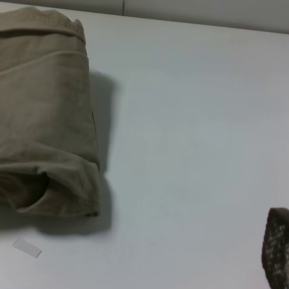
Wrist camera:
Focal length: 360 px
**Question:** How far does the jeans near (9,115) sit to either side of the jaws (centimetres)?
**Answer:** 11.0 centimetres to the left.

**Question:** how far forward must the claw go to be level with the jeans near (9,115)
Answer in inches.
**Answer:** 10.7 inches.

